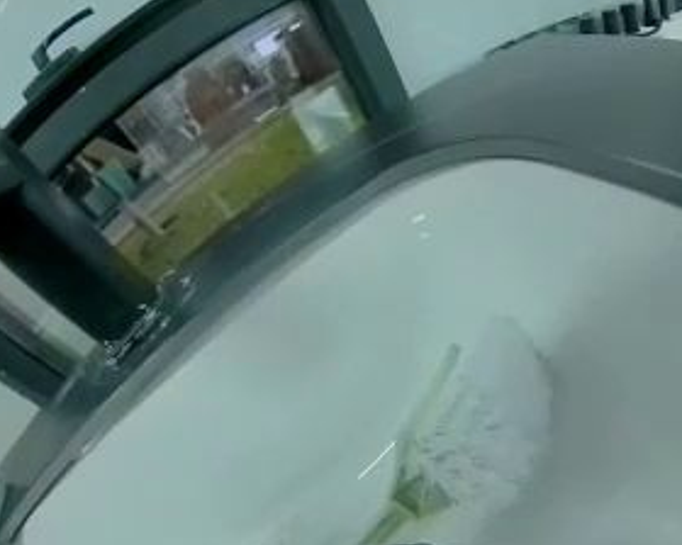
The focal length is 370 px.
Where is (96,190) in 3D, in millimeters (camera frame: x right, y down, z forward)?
(-524, -189, 760)

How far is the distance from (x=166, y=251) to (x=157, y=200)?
120 millimetres

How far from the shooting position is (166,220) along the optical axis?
850 mm

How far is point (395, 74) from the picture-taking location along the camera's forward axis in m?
0.826

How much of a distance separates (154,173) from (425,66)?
2.290 feet

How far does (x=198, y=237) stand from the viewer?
0.886 metres

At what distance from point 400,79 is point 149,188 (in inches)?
23.79

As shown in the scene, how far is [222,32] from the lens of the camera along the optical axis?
710mm

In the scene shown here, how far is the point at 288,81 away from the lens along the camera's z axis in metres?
0.829

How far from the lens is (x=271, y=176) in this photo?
0.902 m

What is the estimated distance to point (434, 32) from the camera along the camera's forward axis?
2.938 feet

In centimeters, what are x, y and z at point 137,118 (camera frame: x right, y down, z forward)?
(-42.1, -32.7, 74.0)

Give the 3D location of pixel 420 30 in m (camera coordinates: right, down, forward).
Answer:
(0.177, -0.626, 0.882)

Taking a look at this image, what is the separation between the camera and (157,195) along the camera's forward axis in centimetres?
82.0

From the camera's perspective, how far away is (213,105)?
792 millimetres
